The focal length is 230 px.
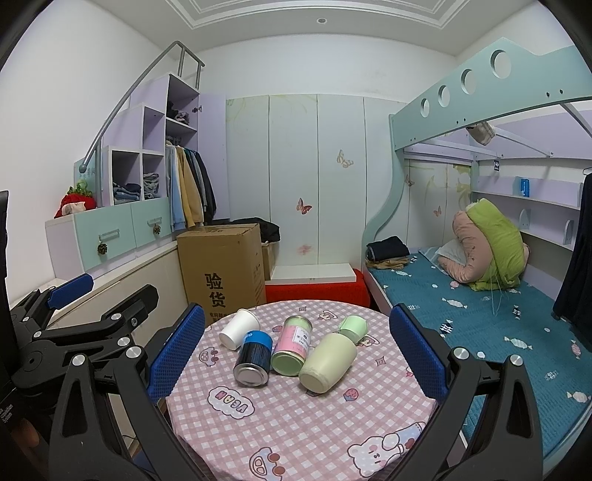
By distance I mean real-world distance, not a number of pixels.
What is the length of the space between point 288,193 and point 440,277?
133.7 centimetres

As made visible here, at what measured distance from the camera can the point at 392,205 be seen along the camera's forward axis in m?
1.768

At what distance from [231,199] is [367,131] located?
1275 mm

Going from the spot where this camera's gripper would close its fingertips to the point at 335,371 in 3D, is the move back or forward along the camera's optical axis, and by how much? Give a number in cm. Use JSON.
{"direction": "forward", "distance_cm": 21.4}

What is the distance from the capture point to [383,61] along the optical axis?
1.510m

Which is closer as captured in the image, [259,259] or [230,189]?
[259,259]

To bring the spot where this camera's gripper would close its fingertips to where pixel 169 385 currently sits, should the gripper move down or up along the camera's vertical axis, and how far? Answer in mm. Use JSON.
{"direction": "down", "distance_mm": 21}

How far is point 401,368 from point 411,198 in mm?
1709

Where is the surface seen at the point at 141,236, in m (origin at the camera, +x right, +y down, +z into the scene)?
(-0.821, -0.022, 1.024)

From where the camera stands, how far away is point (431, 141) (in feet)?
4.143

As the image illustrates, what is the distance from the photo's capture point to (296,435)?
256mm

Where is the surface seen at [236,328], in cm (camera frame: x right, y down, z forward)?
(-13.2, 19.8, 47.8)

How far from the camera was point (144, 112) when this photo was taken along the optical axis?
3.300 ft

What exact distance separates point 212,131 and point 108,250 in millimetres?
1288

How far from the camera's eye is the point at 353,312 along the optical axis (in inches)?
24.22

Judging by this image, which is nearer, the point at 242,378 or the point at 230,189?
the point at 242,378

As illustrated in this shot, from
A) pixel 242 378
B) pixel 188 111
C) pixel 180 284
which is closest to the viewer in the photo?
pixel 242 378

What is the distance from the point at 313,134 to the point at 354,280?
1.181 m

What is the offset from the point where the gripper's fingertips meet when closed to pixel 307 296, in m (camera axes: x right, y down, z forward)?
(0.085, 0.356, 1.449)

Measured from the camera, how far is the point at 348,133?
168.4cm

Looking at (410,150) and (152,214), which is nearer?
(152,214)

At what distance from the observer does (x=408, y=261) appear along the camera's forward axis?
1.625 meters

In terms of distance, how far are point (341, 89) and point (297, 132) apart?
567mm

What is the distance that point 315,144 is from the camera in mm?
1718

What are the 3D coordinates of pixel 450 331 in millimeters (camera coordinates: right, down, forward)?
(713, 414, 812)

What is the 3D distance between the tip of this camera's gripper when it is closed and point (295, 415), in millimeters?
302

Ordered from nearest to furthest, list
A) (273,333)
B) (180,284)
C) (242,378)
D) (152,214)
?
(242,378) → (273,333) → (152,214) → (180,284)
